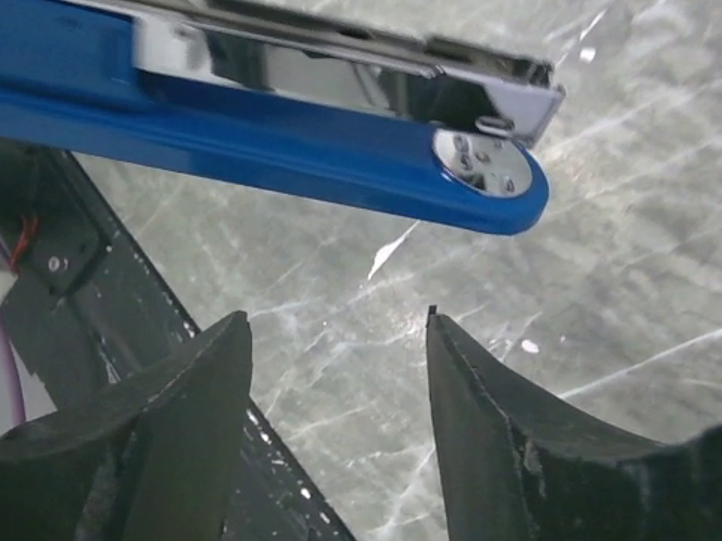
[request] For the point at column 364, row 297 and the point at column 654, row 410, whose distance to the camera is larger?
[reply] point at column 364, row 297
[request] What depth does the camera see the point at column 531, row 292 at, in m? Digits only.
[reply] 0.277
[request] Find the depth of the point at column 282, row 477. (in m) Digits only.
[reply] 0.323
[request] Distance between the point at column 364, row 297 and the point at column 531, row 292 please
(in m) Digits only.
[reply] 0.087
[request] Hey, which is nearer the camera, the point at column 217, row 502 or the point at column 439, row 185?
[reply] point at column 217, row 502
